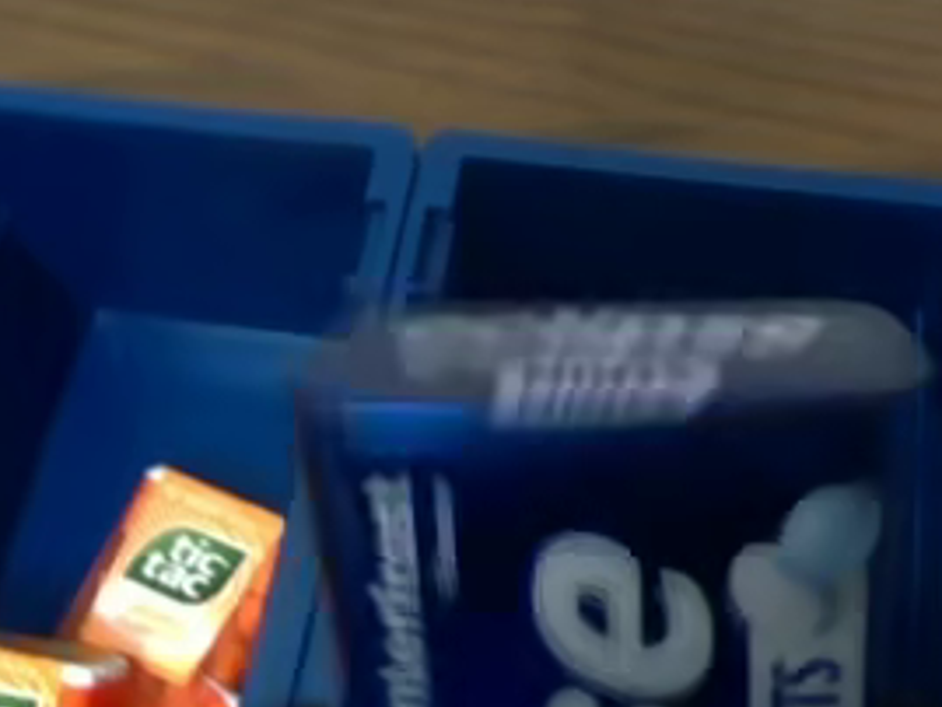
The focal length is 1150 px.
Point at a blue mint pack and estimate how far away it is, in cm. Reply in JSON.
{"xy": [614, 663], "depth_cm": 7.8}
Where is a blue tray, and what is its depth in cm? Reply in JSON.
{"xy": [145, 124], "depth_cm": 20.0}
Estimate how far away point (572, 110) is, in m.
0.299
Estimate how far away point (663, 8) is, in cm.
31.3
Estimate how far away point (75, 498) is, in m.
0.244
